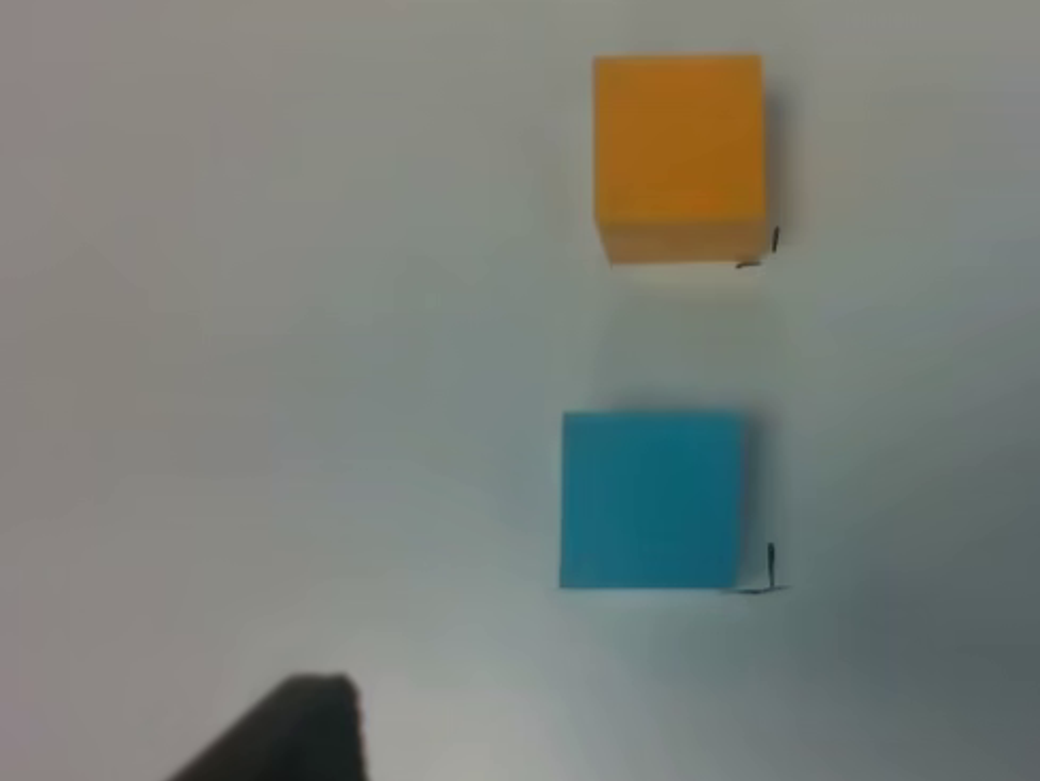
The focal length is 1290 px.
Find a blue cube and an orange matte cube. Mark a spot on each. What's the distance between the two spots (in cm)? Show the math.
Blue cube: at (649, 479), depth ≈ 29.3 cm
Orange matte cube: at (677, 118), depth ≈ 30.5 cm
Gap across the image ≈ 8.5 cm
Depth gap = 30.5 - 29.3 = 1.2 cm
Total distance = √(gap across the image² + depth gap²) = √(8.5² + 1.2²) = 8.6 cm
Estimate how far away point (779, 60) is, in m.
0.350
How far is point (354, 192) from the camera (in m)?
0.347
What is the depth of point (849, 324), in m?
0.339
